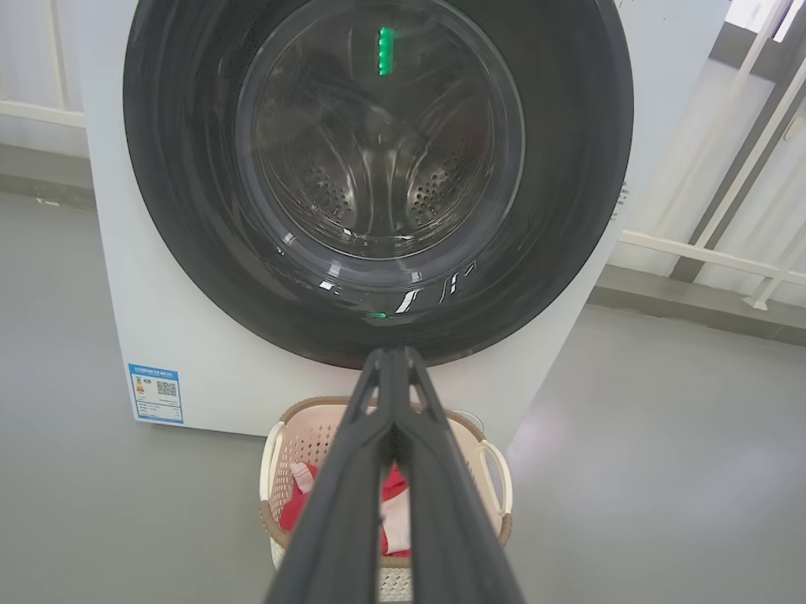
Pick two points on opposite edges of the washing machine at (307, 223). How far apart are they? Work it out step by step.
Actual span ≈ 57.2 cm
Opposite edges: (100, 223), (621, 223)
Span in pixels = 621 − 100 = 521 px
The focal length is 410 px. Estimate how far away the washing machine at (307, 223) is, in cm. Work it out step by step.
Distance from the camera = focal length × actual span / span in pixels = 410 × 57.2 / 521 = 45.0 cm
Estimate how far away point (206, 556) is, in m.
0.474
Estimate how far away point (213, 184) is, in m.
0.406
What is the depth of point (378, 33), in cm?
36.4
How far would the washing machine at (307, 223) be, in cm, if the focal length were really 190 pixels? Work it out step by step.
Distance from the camera = focal length × actual span / span in pixels = 190 × 57.2 / 521 = 20.9 cm
